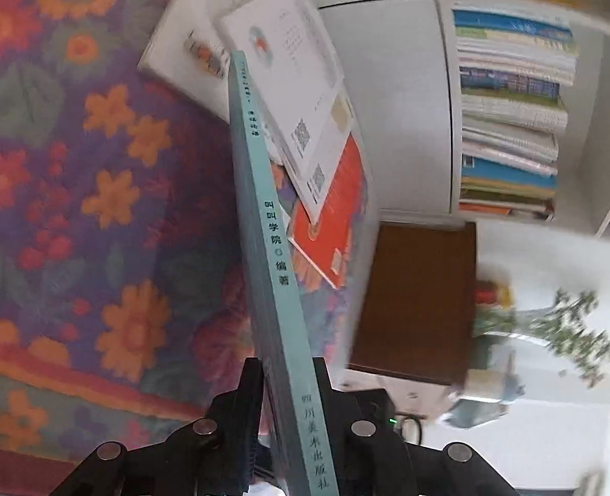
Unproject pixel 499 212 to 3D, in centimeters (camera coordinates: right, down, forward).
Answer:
(45.3, -9.7, 64.3)

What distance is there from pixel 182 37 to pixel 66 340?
19.3cm

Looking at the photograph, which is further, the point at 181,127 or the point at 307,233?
the point at 307,233

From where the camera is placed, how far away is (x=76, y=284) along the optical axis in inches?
4.91

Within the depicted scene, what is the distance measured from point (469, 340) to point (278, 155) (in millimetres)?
545

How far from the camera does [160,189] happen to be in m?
0.174

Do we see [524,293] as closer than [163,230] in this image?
No

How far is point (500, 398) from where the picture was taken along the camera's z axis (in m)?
0.546

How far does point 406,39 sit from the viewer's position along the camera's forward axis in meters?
0.381

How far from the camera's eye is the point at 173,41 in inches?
6.29

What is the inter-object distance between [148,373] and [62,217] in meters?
0.107

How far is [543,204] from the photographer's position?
0.581m

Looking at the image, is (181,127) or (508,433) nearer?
(181,127)

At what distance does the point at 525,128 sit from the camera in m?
0.468

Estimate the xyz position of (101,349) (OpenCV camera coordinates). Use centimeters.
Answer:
(-10.7, 5.1, 13.7)

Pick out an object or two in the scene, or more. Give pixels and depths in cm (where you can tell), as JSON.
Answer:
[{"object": "white bookcase", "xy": [589, 22]}, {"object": "brown cabinet", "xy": [420, 303], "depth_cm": 66.0}, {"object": "floral blanket", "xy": [30, 173], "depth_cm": 9.7}, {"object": "green plant", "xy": [579, 334]}]

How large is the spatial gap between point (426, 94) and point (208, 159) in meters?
0.417

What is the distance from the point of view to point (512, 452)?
111.4 cm
